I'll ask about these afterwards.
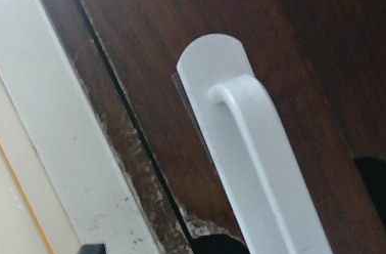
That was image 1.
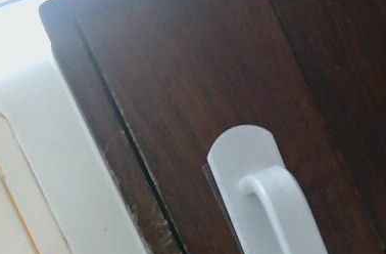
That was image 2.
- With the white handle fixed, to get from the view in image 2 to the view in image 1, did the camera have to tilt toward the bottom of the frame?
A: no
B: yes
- B
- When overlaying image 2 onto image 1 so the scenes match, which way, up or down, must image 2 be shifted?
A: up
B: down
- A
